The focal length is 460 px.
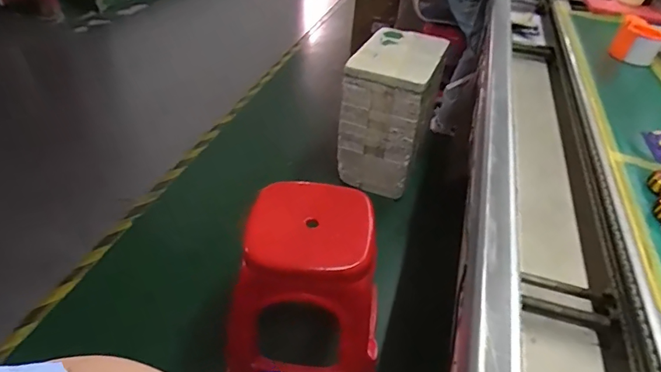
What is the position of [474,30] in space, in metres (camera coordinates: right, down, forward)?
(0.582, -0.629, 1.830)

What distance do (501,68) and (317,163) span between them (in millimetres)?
1295

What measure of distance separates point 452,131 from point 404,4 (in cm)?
85.4

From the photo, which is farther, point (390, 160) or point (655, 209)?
point (390, 160)

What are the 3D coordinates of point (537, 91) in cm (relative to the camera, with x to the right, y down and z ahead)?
(51.0, -23.2, 112.0)

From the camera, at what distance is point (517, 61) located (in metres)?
1.241

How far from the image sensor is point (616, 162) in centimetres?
69.8

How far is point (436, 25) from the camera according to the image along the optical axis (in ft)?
6.524

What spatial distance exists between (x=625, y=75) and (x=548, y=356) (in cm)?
79.2

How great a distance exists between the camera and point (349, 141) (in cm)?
166.5

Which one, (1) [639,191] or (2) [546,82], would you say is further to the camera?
(2) [546,82]

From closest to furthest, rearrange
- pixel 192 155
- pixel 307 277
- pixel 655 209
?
1. pixel 655 209
2. pixel 307 277
3. pixel 192 155

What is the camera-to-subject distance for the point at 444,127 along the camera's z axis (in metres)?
1.977

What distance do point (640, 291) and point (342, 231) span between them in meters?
0.582

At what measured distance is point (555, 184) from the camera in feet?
2.791

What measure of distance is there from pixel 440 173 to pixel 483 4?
69.6cm

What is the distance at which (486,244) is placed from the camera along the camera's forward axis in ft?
1.799

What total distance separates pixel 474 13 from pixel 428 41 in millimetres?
271

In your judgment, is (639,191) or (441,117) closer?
(639,191)

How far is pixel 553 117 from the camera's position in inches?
40.95

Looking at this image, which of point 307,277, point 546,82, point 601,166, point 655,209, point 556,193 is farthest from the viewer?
point 546,82

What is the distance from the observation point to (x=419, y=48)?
66.81 inches

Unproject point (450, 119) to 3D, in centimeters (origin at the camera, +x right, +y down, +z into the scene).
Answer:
(51.2, -28.5, 194.5)
